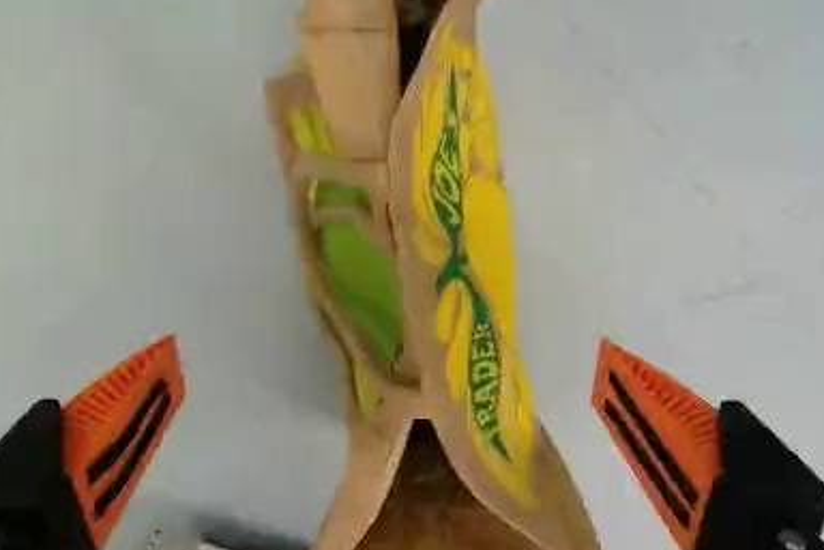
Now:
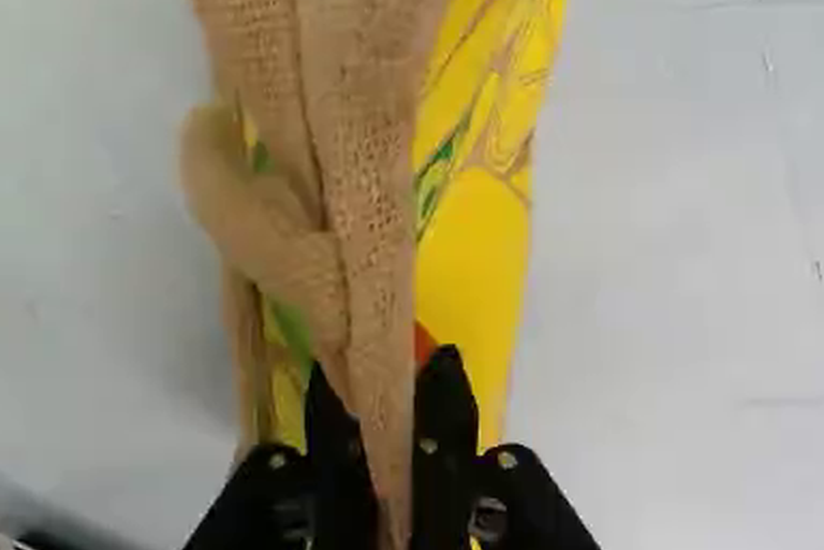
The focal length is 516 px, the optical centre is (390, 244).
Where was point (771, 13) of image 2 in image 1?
[594, 45]
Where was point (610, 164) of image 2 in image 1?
[529, 162]
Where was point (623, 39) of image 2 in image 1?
[509, 86]
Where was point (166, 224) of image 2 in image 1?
[260, 278]
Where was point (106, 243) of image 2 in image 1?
[225, 301]
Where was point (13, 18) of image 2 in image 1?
[150, 176]
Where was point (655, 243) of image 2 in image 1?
[579, 205]
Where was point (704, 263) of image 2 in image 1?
[618, 208]
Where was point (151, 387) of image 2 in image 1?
[271, 397]
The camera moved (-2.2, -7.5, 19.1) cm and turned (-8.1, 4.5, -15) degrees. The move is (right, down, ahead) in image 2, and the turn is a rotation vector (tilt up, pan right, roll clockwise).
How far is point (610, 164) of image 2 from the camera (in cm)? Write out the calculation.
In image 1: (529, 162)
Lens distortion: small
With the camera's turn undone = (529, 162) rotated by (8.1, -4.5, 15) degrees = (516, 123)
Parallax in x = 516 - 610 = -94 px
Pixels from centre = 516 - 390 = 126 px
Depth = (focal length * move right - pixels from centre * move ahead) / parallax = (516 * (-2.2) - 126 * 19.1) / (-94) = (-1135.2 - 2406.6) / (-94) = -3541.8 / (-94) = 37.7 cm
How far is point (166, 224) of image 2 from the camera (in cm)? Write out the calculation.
In image 1: (260, 278)
Lens distortion: small
With the camera's turn undone = (260, 278) rotated by (8.1, -4.5, 15) degrees = (221, 164)
Parallax in y = 164 - 224 = -60 px
Pixels from centre = 164 - 244 = -80 px
Depth = (focal length * move down - pixels from centre * move ahead) / parallax = (516 * (-7.5) - (-80) * 19.1) / (-60) = (-3870 - (-1528)) / (-60) = -2342 / (-60) = 39.0 cm
